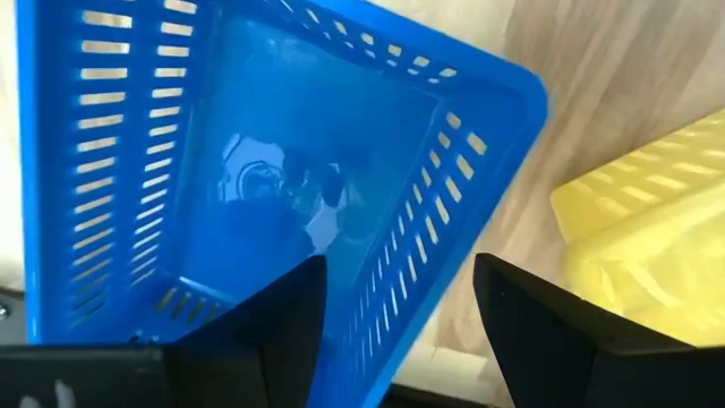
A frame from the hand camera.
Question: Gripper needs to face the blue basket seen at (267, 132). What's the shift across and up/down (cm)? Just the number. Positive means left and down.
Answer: [+4.8, -3.5]

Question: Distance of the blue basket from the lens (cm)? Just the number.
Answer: 14.1

